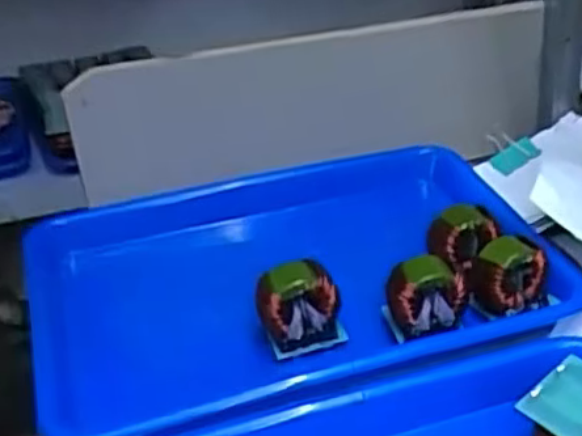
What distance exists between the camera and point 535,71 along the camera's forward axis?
2.268 feet

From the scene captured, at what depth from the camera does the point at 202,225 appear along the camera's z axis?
0.668 meters

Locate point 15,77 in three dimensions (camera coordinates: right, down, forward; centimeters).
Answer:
(-46.0, -23.4, 155.2)

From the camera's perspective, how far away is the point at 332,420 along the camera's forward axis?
1.450 ft

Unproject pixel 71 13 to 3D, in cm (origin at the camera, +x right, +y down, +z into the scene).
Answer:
(-31.1, -29.4, 132.1)

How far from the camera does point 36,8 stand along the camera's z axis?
130.9 centimetres

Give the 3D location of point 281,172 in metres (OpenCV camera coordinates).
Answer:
(-0.005, -0.035, 0.677)

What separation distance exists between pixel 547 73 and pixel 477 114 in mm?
69

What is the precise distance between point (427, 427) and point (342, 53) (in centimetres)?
32.0

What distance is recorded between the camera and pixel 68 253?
63.2 centimetres

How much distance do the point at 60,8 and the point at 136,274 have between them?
2.509 ft

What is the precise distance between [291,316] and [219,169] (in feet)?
0.691

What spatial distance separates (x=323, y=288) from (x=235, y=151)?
8.28 inches

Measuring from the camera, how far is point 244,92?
2.162 ft

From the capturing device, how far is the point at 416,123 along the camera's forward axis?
2.331 ft

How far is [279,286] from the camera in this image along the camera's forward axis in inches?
20.03

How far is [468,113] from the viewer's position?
2.287 feet
